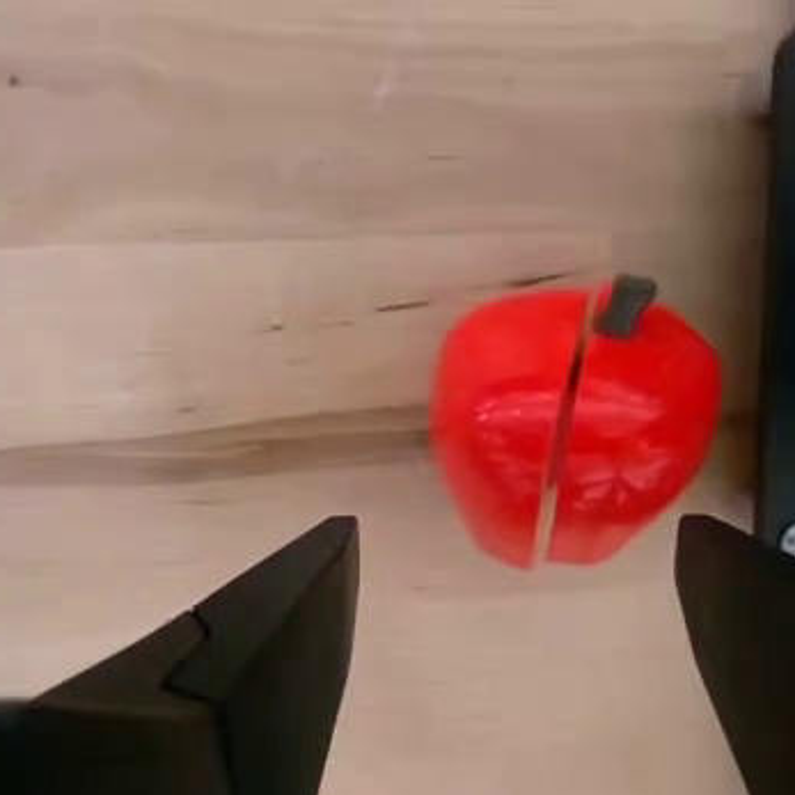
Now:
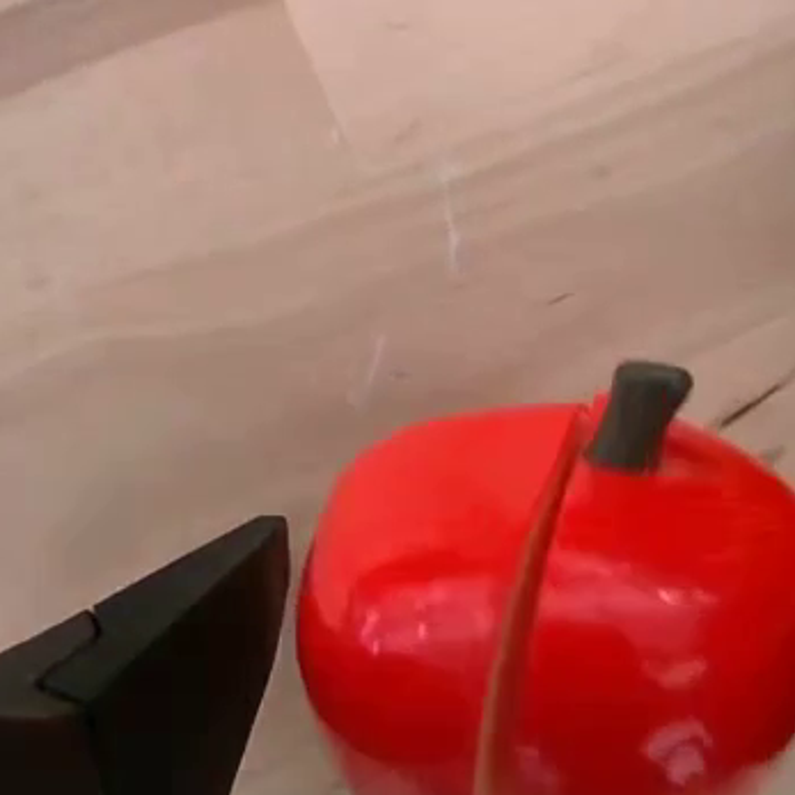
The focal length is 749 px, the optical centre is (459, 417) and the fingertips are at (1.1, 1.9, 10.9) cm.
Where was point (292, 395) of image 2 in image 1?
[244, 150]
